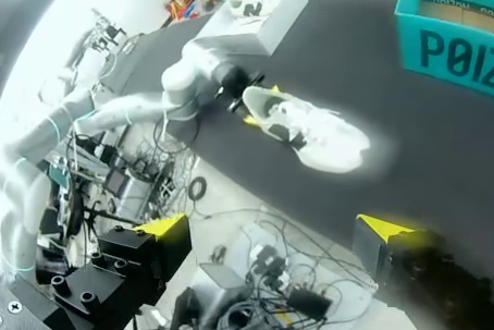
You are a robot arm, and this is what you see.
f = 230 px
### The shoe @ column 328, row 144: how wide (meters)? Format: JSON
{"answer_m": 0.096}

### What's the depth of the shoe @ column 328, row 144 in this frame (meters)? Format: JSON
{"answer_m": 0.403}

